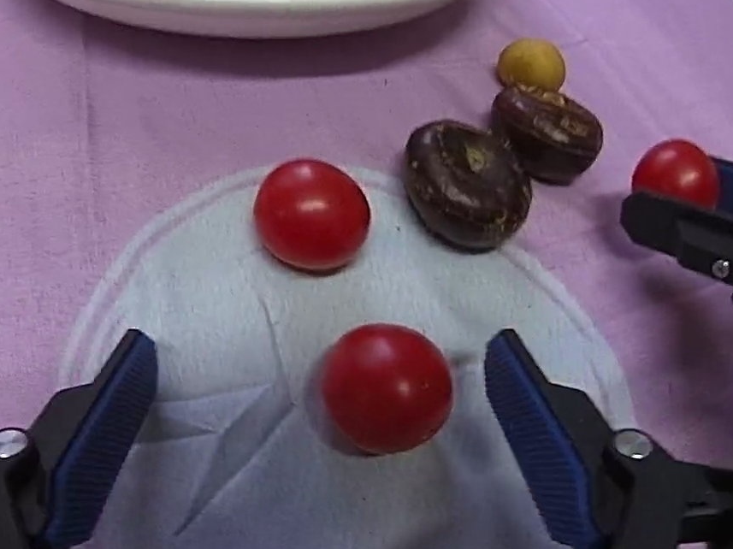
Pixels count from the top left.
> Set the gripper width for the red cherry tomato at 386,380: how wide is it, in cm? Just the number.
2.9
> What depth would a depth sensor at the camera report for the red cherry tomato at 386,380, in cm? Just the number.
10.7
